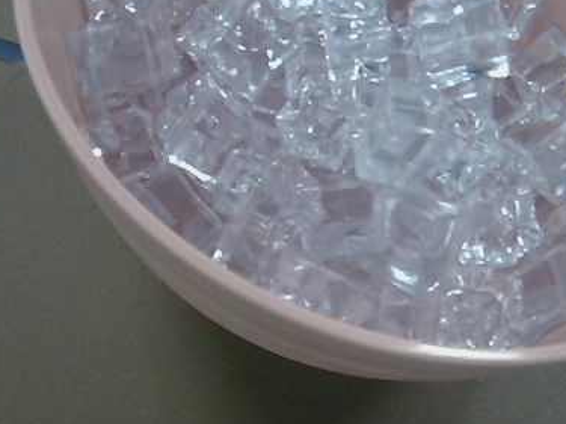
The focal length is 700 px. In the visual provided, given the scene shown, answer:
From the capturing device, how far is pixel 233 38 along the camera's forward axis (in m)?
0.214

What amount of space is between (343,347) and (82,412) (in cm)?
10.6

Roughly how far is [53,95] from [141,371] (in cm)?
10.4

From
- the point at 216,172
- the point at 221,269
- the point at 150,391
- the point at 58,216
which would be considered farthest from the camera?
the point at 58,216

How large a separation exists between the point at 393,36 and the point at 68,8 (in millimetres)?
97

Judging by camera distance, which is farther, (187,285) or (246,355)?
(246,355)

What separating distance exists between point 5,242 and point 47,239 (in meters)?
0.014

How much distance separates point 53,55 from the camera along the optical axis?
177 millimetres

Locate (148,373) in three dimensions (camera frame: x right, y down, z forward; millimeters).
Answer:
(-43, 51, 220)

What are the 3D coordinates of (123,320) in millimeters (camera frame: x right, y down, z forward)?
(-52, 36, 227)

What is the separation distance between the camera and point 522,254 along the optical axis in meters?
0.201

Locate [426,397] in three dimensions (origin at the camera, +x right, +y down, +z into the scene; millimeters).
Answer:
(48, 62, 234)

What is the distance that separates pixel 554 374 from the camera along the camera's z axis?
0.812ft

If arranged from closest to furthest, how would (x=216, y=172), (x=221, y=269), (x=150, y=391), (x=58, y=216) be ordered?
1. (x=221, y=269)
2. (x=216, y=172)
3. (x=150, y=391)
4. (x=58, y=216)

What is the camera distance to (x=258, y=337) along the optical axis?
6.45 inches

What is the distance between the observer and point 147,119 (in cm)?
19.7

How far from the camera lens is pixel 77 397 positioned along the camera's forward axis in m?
0.212

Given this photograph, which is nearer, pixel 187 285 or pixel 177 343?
pixel 187 285

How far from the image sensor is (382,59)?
219mm

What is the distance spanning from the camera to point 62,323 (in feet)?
0.731

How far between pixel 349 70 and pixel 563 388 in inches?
5.29

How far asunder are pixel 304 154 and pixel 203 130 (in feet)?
0.098
